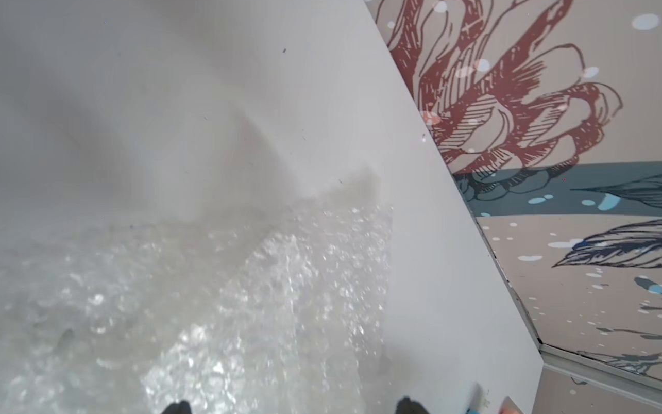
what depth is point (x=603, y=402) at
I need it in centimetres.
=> That's 75.7 cm.
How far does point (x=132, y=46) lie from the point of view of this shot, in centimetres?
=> 12.1 cm or so.
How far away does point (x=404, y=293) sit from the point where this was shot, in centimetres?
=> Approximately 29.0 cm.
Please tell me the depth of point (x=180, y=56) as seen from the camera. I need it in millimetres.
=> The camera is 134 mm from point (x=180, y=56).
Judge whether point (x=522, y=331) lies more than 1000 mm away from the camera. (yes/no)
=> no
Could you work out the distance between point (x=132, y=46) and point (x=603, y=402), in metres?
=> Best guess: 0.986 m.
